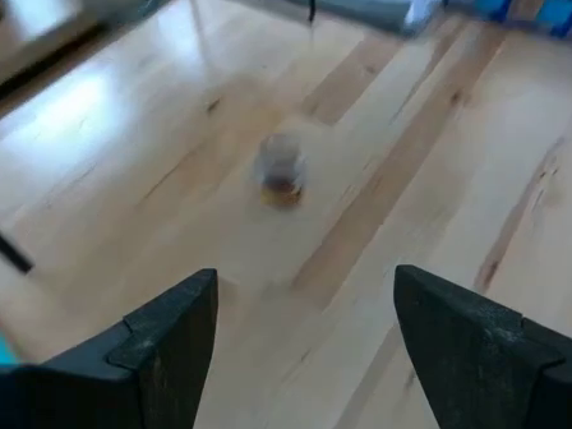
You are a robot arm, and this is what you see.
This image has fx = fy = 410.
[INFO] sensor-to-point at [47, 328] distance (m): 0.285
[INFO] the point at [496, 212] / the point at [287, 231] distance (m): 0.168
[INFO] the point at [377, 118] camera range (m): 0.403
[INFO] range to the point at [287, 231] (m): 0.331
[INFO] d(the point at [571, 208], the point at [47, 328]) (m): 0.412
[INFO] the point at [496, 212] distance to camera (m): 0.341
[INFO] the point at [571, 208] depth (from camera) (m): 0.342
